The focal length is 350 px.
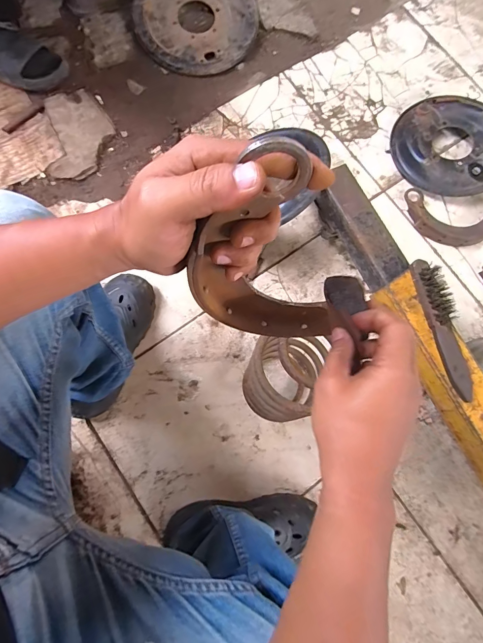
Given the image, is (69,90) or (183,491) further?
(69,90)

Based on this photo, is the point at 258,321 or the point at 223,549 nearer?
the point at 258,321

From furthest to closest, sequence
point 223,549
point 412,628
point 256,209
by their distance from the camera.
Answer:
point 412,628 → point 223,549 → point 256,209

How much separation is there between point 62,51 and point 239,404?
0.932 m

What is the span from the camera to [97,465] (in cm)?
68.2

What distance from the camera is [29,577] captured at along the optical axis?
31.5 centimetres

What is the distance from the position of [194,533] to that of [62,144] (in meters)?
0.815

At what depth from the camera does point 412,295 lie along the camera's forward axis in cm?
58.3

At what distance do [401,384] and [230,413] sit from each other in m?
0.509

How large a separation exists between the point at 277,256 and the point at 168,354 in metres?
0.311

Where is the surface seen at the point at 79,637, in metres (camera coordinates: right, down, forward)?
(-0.130, 0.254, 0.301)

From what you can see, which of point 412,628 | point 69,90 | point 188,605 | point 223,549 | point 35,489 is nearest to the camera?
point 188,605

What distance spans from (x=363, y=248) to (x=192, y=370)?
40.3 centimetres

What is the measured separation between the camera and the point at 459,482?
69.1cm

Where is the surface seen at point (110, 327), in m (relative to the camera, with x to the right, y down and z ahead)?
(-0.201, 0.008, 0.547)

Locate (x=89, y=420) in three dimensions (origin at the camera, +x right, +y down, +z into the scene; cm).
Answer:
(-29.1, 18.8, 69.6)

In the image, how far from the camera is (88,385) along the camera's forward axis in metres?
0.568

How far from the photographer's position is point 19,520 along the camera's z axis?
1.082 feet

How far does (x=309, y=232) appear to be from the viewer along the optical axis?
77.5 cm

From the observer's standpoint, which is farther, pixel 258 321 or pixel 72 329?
pixel 72 329

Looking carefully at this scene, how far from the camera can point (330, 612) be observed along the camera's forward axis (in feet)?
0.697

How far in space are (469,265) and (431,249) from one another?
9.2 cm

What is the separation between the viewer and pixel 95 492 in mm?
673
